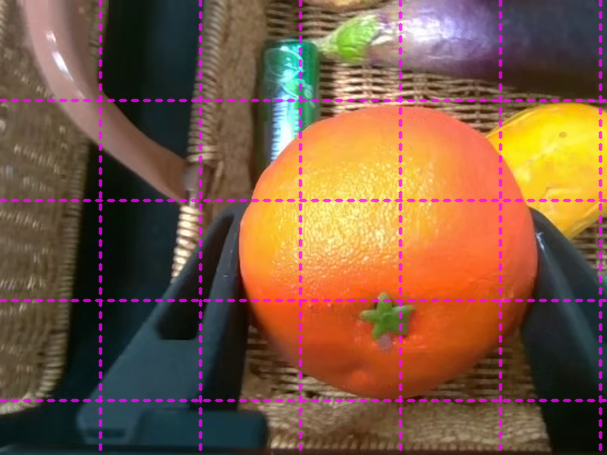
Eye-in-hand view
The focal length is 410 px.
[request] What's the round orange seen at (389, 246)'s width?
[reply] Roughly 0.066 m.
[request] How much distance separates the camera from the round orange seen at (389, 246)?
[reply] Roughly 0.080 m.
